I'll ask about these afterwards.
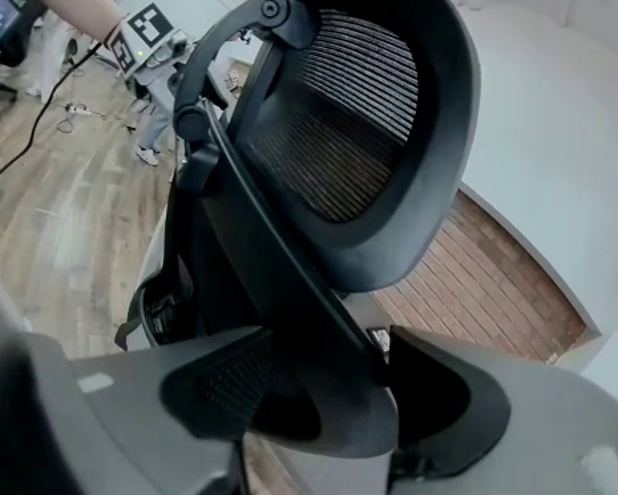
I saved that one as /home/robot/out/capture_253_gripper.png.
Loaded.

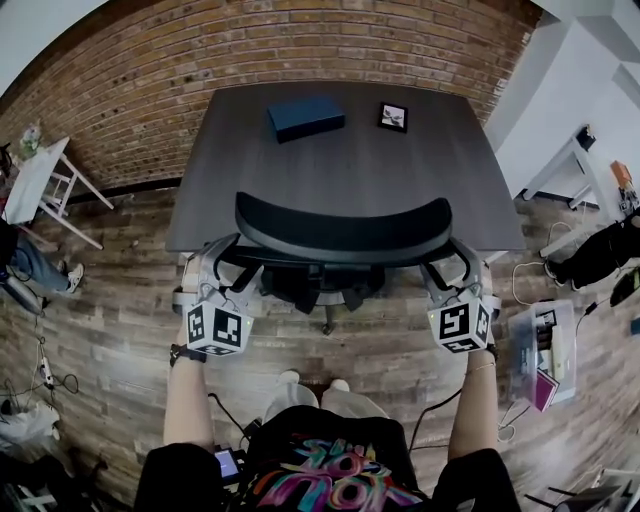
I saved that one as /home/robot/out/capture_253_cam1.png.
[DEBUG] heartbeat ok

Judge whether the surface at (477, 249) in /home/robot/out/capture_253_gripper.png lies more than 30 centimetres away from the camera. yes
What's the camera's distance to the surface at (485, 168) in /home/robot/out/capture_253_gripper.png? approx. 61.4 centimetres
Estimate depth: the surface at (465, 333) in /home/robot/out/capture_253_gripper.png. approx. 68.2 centimetres
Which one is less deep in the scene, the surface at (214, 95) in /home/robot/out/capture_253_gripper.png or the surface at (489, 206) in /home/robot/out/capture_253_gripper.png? the surface at (214, 95) in /home/robot/out/capture_253_gripper.png
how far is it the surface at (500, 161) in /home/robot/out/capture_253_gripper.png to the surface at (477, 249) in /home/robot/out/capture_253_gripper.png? approx. 39.7 centimetres
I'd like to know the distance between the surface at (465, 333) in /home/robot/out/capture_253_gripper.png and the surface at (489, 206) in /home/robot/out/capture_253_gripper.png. approx. 55.0 centimetres
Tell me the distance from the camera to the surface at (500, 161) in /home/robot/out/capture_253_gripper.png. approx. 57.3 centimetres
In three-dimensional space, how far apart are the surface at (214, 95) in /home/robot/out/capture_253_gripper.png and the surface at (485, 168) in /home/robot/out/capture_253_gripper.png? approx. 97.1 centimetres
